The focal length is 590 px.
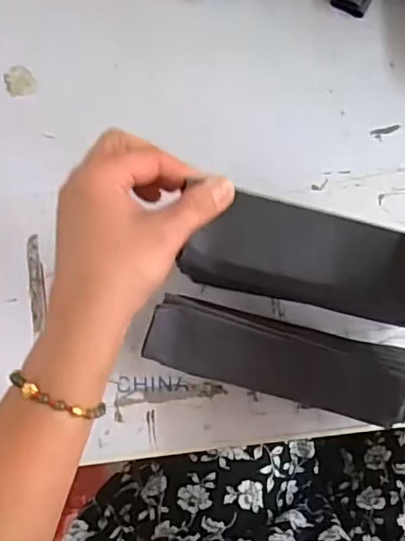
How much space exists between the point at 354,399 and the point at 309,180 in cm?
18.6

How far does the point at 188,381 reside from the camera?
45.9cm

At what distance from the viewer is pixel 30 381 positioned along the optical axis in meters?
0.322

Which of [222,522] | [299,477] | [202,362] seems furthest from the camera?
[299,477]

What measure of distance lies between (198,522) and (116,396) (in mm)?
137

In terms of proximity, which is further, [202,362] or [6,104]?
[6,104]

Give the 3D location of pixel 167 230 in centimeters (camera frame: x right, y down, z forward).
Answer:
(-1.8, -2.0, 33.7)

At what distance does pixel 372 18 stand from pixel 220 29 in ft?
0.417

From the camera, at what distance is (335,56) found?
0.517 metres

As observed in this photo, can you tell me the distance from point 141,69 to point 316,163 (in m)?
0.161

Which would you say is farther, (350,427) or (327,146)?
(327,146)

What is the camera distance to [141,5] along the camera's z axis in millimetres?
530

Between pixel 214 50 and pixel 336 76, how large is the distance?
10.2 cm

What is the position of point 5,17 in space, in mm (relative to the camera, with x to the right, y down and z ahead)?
(-149, -192, 522)

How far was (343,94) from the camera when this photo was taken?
1.678 feet

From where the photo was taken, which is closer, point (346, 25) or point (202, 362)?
point (202, 362)

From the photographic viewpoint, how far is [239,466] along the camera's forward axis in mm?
516

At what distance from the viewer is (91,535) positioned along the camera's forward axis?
51.2 centimetres

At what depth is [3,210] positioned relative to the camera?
0.487m

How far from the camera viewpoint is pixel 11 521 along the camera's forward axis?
0.312 metres

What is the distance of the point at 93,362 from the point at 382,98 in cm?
34.2

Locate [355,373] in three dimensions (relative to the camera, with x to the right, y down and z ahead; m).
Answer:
(0.110, 0.074, 0.412)

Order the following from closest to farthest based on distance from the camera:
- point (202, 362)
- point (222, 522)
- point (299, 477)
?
1. point (202, 362)
2. point (222, 522)
3. point (299, 477)
